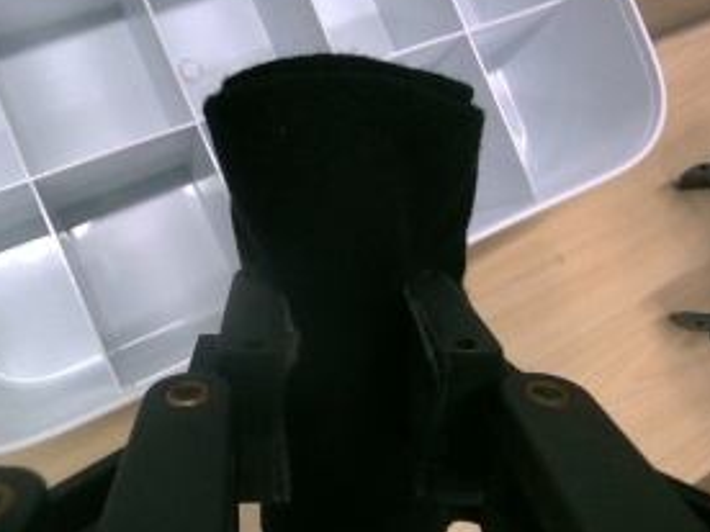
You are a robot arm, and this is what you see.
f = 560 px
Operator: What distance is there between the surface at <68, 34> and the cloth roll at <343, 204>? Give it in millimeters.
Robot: 214
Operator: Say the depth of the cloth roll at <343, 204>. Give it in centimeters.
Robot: 8.6
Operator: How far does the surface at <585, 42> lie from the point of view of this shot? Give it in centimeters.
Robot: 26.9
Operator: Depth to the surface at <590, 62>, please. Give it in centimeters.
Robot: 27.1
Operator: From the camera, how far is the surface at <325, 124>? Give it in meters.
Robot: 0.082
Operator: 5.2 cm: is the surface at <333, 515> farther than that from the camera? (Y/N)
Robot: Y
